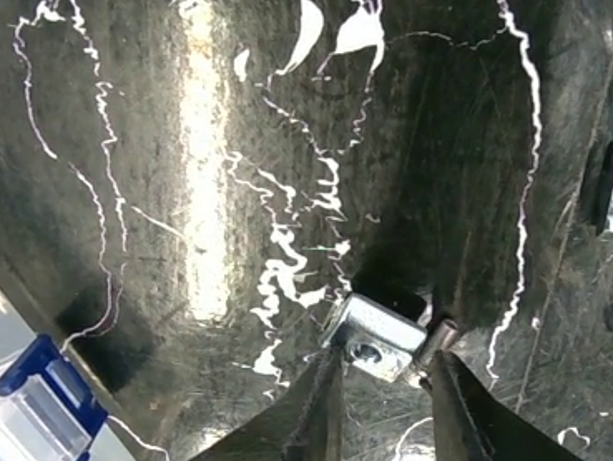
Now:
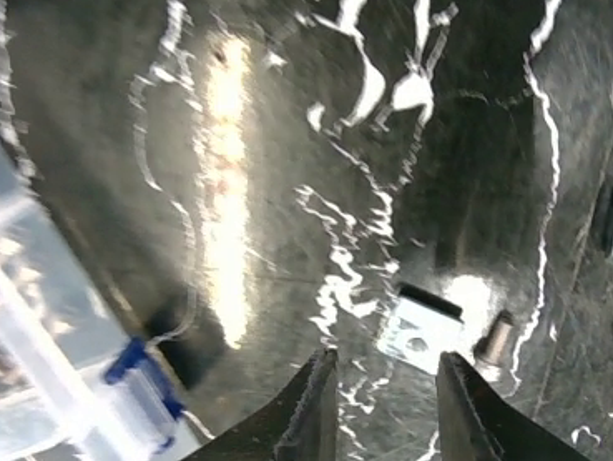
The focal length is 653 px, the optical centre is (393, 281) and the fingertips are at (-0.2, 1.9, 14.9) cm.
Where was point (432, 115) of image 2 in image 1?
[384, 61]
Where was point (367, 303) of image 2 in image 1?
[315, 291]
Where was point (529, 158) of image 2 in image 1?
[504, 114]
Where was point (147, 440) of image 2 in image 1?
[53, 459]
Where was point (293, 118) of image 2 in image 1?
[213, 67]
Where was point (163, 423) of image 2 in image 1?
[75, 437]
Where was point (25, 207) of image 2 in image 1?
out of view
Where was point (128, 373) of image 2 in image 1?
[29, 380]
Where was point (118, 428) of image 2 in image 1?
[15, 447]
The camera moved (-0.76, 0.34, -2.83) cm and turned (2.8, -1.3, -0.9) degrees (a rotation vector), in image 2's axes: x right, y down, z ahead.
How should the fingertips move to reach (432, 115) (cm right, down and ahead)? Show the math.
Same point in image 1: (384, 61)
Lens distortion: small
Without the rotation = (384, 61) rotated by (-2.8, 1.3, 0.9) degrees = (402, 96)
Disparity in x = 402 − 432 = -30 px
Pixels from centre = 402 − 393 = 9 px
Depth = (focal length × move right − pixels from centre × move ahead) / disparity = (653 × (-0.76) − 9 × (-2.83)) / (-30) = (-496.28 − (-25.47)) / (-30) = -470.81 / (-30) = 15.7 cm
Right of the camera = (x − centre x) × depth / focal length = (432 − 393) × 15.7 / 653 = 0.9 cm
Down from the camera = (y − centre y) × depth / focal length = (115 − 281) × 15.7 / 653 = -4.0 cm
From the fingertips = (right, down, depth) − fingertips = (0.9, -4.0, 15.7) − (-0.2, 1.9, 14.9) = (1.1, -5.9, 0.8) cm
Between the fingers? no
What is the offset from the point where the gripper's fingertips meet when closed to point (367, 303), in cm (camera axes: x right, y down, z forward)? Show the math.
Same point in image 1: (315, 291)
Lens distortion: small
Without the rotation = (315, 291) rotated by (-2.8, 1.3, 0.9) degrees = (329, 322)
Disparity in x = 329 − 367 = -38 px
Pixels from centre = 329 − 393 = -64 px
Depth = (focal length × move right − pixels from centre × move ahead) / disparity = (653 × (-0.76) − (-64) × (-2.83)) / (-38) = (-496.28 − 181.12) / (-38) = -677.4 / (-38) = 17.8 cm
Right of the camera = (x − centre x) × depth / focal length = (367 − 393) × 17.8 / 653 = -0.7 cm
Down from the camera = (y − centre y) × depth / focal length = (303 − 281) × 17.8 / 653 = 0.6 cm
From the fingertips = (right, down, depth) − fingertips = (-0.7, 0.6, 17.8) − (-0.2, 1.9, 14.9) = (-0.5, -1.3, 2.9) cm
Between the fingers? no
